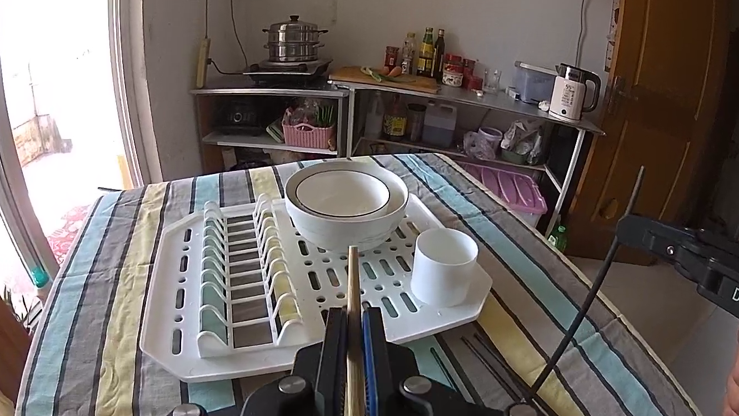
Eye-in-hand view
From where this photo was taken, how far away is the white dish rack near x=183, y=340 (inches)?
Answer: I'd estimate 11.7 in.
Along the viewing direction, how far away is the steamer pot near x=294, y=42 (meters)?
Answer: Looks like 1.339 m.
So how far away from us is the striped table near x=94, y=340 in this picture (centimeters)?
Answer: Around 28.4 cm.
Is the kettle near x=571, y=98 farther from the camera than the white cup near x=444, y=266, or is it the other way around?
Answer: The kettle, it's more distant.
